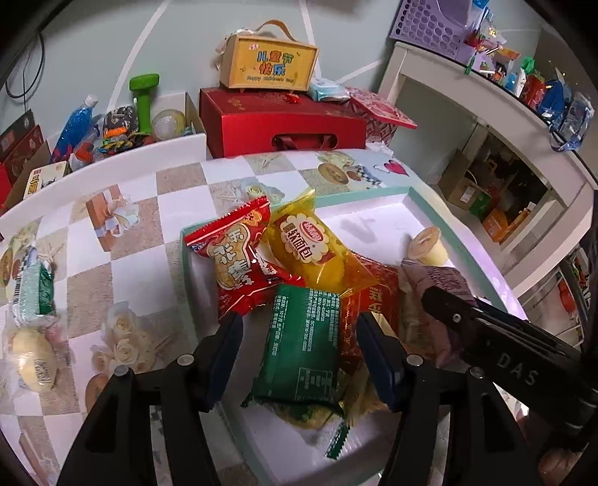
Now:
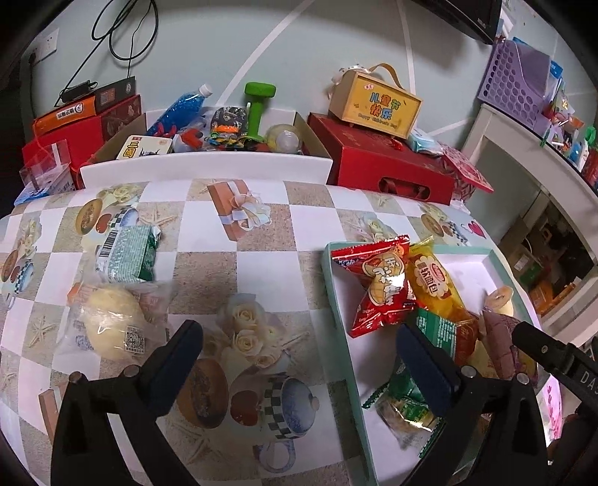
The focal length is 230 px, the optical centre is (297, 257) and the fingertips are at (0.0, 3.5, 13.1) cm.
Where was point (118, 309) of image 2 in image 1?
[26, 348]
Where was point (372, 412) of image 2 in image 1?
[260, 410]
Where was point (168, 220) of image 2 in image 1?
[58, 249]
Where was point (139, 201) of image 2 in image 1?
[36, 238]
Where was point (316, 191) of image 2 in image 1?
[187, 172]
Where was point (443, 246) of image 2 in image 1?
[342, 195]
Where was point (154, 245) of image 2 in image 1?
[49, 278]
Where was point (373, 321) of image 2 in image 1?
[237, 306]
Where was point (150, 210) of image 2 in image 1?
[44, 244]
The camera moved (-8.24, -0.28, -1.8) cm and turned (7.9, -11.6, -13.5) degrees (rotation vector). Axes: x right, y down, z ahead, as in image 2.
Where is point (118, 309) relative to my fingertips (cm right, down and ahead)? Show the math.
In image 1: (26, 348)
Lens distortion: too large to triangulate
Estimated depth ≈ 12.1 cm
Right of the camera ≈ -12.5 cm
Down from the camera ≈ 3.6 cm
Offset = (right, down, depth) - fingertips = (-12.5, 3.6, 12.1) - (0.0, 3.5, 13.1) = (-12.5, 0.1, -1.0) cm
Would closing now pinch that exact spot? no
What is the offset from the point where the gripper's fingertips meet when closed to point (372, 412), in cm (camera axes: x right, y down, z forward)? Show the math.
In image 1: (260, 410)
Lens distortion: too large to triangulate
Estimated depth ≈ 13.9 cm
Right of the camera ≈ 5.7 cm
Down from the camera ≈ 11.8 cm
Offset = (right, down, depth) - fingertips = (5.7, 11.8, 13.9) - (0.0, 3.5, 13.1) = (5.7, 8.3, 0.8) cm
Would closing now pinch that exact spot? no
